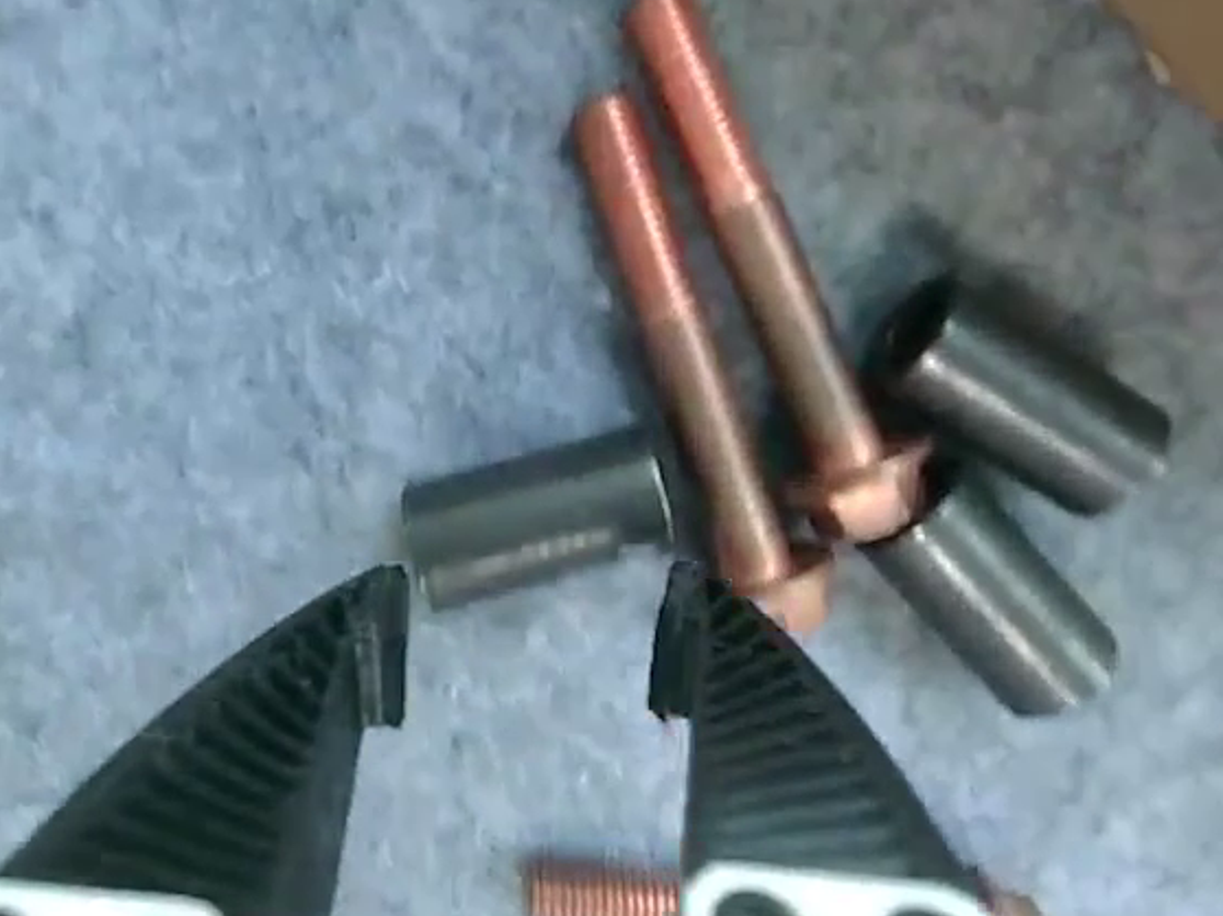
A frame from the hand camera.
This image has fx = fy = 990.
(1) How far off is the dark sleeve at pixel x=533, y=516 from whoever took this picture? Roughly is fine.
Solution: 14 cm
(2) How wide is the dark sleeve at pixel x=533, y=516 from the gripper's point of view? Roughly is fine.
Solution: 2 cm
